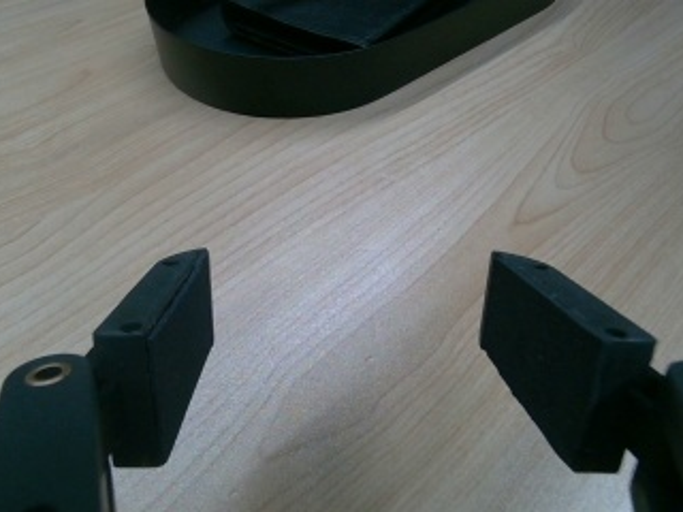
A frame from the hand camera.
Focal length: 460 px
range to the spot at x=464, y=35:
25.6 cm
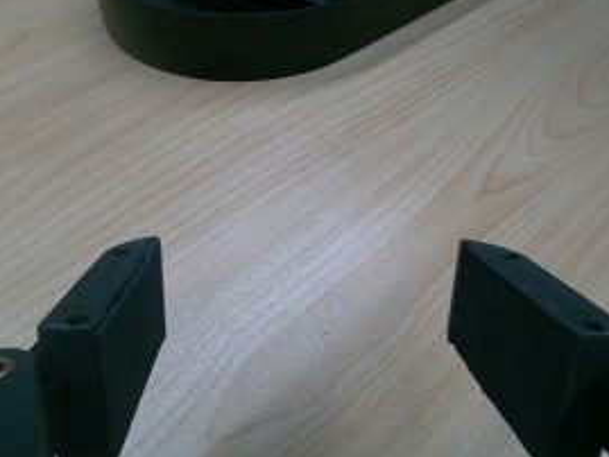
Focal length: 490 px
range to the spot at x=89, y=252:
15.8 cm
